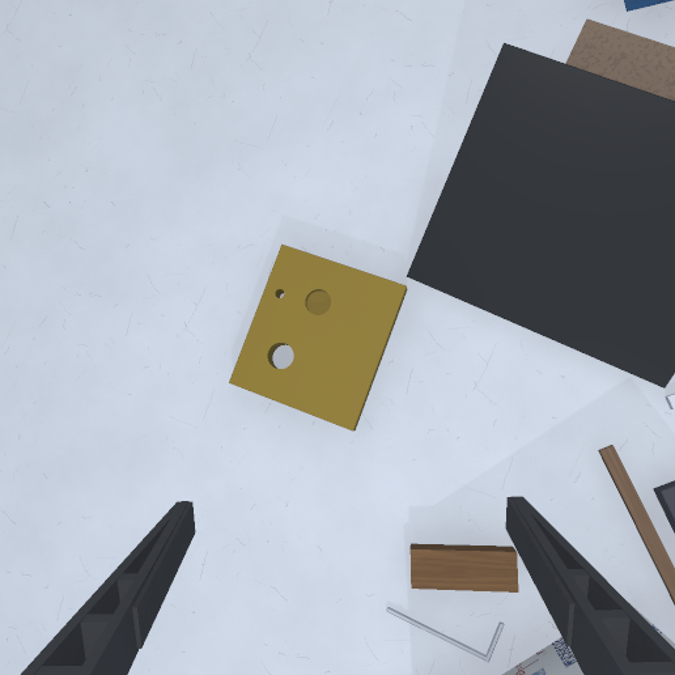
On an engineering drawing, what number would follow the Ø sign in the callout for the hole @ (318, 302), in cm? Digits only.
1.7
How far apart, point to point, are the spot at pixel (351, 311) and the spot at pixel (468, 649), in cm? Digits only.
22.4
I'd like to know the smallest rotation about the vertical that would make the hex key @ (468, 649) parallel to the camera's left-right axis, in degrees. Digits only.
23
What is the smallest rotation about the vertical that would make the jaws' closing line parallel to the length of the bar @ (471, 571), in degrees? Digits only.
1
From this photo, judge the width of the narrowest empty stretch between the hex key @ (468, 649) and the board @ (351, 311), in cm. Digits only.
11.3
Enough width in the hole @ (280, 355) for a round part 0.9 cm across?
Yes
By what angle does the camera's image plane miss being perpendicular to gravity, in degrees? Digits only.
11
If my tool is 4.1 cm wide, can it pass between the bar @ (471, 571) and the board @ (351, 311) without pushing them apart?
Yes
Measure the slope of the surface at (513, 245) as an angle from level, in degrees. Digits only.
25
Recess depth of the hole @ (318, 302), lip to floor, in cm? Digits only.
0.5
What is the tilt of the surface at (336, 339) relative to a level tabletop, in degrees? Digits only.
0
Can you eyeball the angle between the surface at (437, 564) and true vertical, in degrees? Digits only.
90
